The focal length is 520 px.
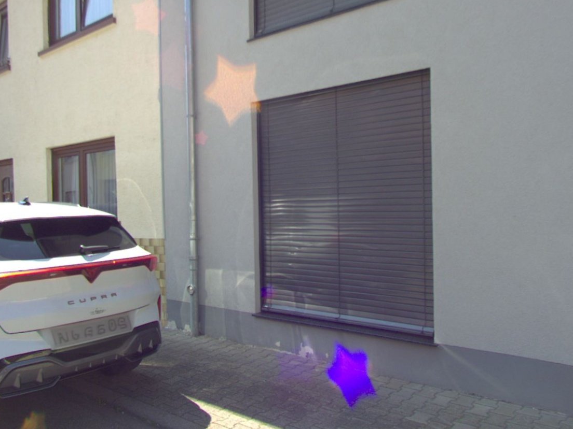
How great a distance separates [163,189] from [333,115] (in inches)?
96.5

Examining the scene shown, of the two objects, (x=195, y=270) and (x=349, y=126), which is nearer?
(x=349, y=126)

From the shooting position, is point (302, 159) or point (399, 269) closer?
point (399, 269)

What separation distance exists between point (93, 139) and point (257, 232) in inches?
130

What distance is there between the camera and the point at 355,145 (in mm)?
4906

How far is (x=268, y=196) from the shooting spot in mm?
5427

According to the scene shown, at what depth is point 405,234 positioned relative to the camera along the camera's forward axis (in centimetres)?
459

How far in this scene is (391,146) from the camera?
15.3ft

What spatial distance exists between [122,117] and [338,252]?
365cm

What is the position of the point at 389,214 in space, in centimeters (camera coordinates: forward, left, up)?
(469, -90, 0)

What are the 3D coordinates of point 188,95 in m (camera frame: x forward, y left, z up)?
(5.84, 1.12, 1.33)

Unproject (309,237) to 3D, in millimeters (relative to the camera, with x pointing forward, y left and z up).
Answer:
(5143, -220, -221)

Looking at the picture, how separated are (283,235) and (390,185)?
1289mm

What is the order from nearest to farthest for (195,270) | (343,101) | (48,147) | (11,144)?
(343,101) < (195,270) < (48,147) < (11,144)

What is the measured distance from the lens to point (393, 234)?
4.68 meters

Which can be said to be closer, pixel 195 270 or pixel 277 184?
pixel 277 184

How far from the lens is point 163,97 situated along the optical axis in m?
6.30

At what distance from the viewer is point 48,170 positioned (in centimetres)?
815

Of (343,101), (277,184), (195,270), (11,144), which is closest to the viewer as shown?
(343,101)

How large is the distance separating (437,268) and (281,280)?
1570 millimetres

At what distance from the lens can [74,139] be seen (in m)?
7.56

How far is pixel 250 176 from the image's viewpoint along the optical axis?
5486 mm

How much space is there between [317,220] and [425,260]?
1.11m
